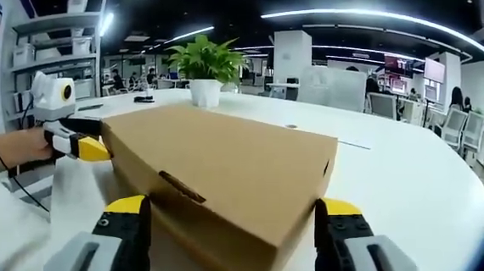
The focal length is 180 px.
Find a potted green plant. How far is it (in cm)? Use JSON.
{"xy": [207, 63], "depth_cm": 75.5}
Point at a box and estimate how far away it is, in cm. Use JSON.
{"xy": [233, 196], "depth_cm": 8.7}
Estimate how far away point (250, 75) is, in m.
5.407
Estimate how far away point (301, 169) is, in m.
0.112
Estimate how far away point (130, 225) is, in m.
0.068
